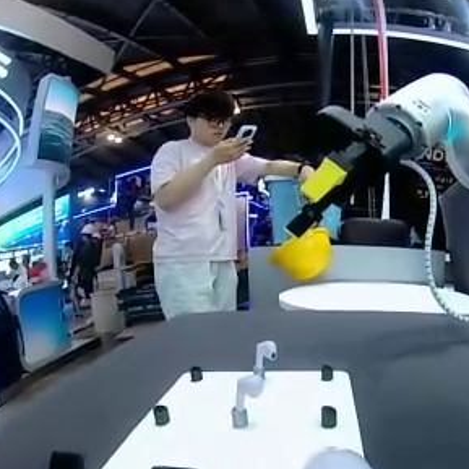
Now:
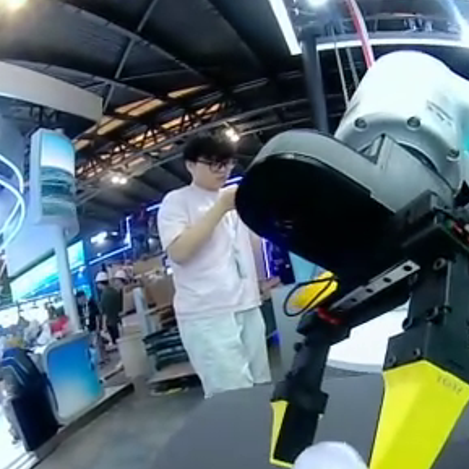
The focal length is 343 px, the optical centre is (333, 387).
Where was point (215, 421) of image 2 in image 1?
[177, 328]
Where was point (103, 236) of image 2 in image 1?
[90, 192]
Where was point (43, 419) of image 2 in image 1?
[8, 363]
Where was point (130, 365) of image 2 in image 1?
[100, 321]
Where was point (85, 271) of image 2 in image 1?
[67, 226]
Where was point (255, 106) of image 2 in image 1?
[261, 82]
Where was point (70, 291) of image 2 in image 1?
[51, 240]
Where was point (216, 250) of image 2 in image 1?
[202, 201]
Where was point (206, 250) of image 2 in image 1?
[193, 199]
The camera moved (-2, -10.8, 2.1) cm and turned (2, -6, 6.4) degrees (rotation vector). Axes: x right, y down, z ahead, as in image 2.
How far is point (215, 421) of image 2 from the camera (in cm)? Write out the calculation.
Same point in image 1: (177, 328)
Lens distortion: too large to triangulate
Depth ≈ 52.5 cm
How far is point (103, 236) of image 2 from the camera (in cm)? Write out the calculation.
Same point in image 1: (90, 192)
Lens distortion: too large to triangulate
Depth ≈ 487.2 cm
